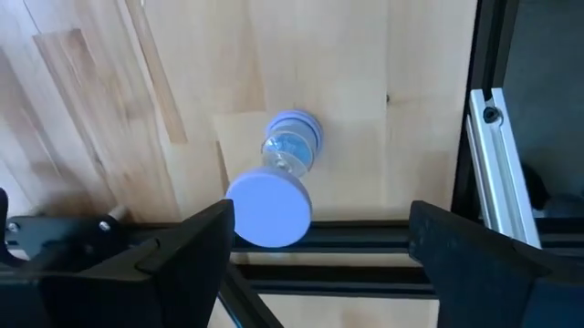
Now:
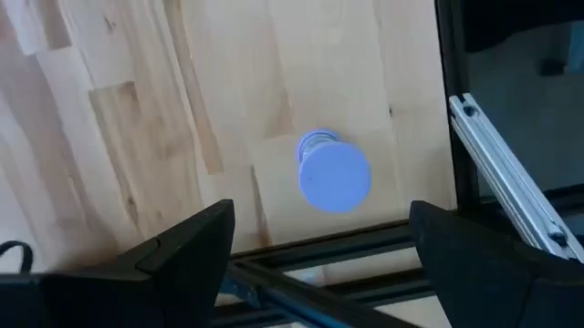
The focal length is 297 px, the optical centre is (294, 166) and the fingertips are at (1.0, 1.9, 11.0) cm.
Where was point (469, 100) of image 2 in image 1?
[496, 99]
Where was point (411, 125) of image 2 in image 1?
[413, 118]
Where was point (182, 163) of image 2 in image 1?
[144, 128]
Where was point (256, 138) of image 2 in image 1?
[222, 112]
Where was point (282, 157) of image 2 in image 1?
[251, 134]
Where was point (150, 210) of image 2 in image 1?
[117, 171]
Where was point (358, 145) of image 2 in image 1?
[341, 135]
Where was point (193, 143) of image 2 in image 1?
[153, 107]
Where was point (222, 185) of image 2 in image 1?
[186, 157]
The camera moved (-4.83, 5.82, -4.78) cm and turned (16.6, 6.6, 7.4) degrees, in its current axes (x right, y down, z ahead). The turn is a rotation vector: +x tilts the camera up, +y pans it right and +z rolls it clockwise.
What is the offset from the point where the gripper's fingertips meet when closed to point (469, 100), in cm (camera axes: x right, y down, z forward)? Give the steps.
Match in image 1: (496, 99)
Lens distortion: small
With the camera's turn undone = (496, 99) rotated by (-16.6, -6.6, -7.4) degrees = (440, 167)
Disparity in y = 167 - 100 = 67 px
Pixels from centre = 167 - 166 = 1 px
Depth = (focal length × move down - pixels from centre × move ahead) / disparity = (297 × 5.82 - 1 × (-4.78)) / 67 = (1728.54 - (-4.78)) / 67 = 1733.32 / 67 = 25.9 cm
Right of the camera ≈ 15.5 cm
Down from the camera ≈ -5.8 cm
From the fingertips = (right, down, depth) - fingertips = (15.5, -5.8, 25.9) - (1.0, 1.9, 11.0) = (14.5, -7.7, 14.9) cm
Is that point where the fingertips would close? no
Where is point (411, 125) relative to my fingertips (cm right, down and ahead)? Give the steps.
Match in image 1: (413, 118)
Lens distortion: small
With the camera's turn undone = (413, 118) rotated by (-16.6, -6.6, -7.4) degrees = (372, 193)
Disparity in y = 193 - 125 = 68 px
Pixels from centre = 193 - 166 = 27 px
Depth = (focal length × move down - pixels from centre × move ahead) / disparity = (297 × 5.82 - 27 × (-4.78)) / 68 = (1728.54 - (-129.06)) / 68 = 1857.6 / 68 = 27.3 cm
Right of the camera ≈ 11.0 cm
Down from the camera ≈ -3.8 cm
From the fingertips = (right, down, depth) - fingertips = (11.0, -3.8, 27.3) - (1.0, 1.9, 11.0) = (10.0, -5.7, 16.3) cm
Is that point where the fingertips would close? no
